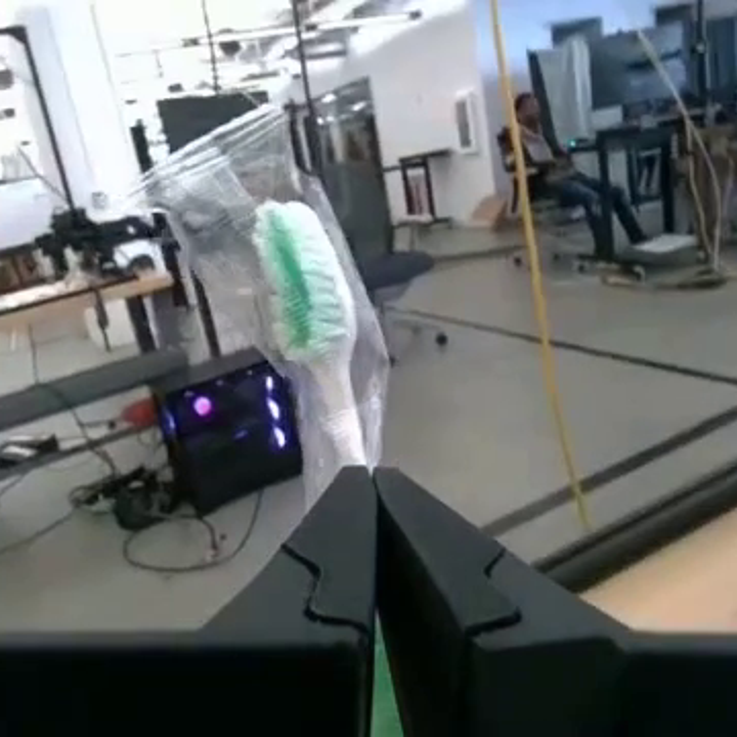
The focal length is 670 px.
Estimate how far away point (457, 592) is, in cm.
6.6
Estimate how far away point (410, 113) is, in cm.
543.1
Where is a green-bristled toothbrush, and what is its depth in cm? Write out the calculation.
Location: (312, 299)
Opposite edges: (277, 341), (355, 325)
Apparent size = sqrt((355 - 277)**2 + (341 - 325)**2) = 80 px
True size ~ 1.4 cm
Distance = focal length * true size / apparent size = 670 * 1.4 / 80 = 11.7 cm
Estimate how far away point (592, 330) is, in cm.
346.5
